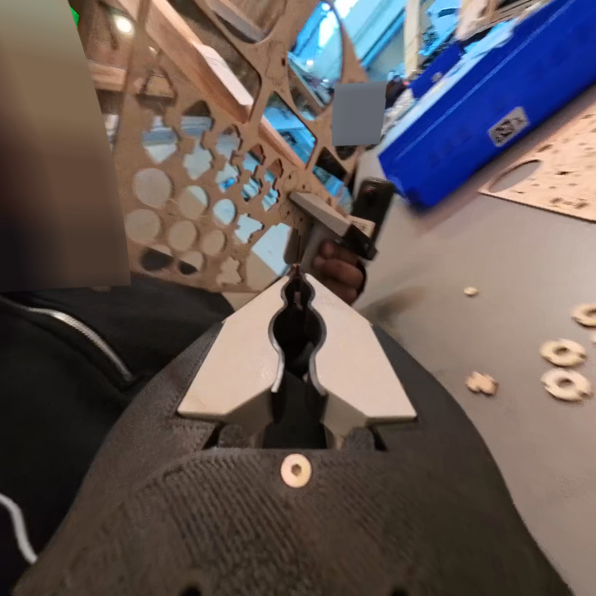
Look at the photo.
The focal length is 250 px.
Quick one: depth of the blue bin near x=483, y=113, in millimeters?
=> Maybe 342 mm.
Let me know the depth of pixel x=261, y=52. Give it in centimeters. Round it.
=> 13 cm, roughly.
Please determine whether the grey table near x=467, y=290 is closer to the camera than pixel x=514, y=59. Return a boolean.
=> true
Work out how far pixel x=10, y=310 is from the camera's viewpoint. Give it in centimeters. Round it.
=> Approximately 19 cm.
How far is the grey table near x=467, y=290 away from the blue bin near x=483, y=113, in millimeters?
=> That's roughly 283 mm.
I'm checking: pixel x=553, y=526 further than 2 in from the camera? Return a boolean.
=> true
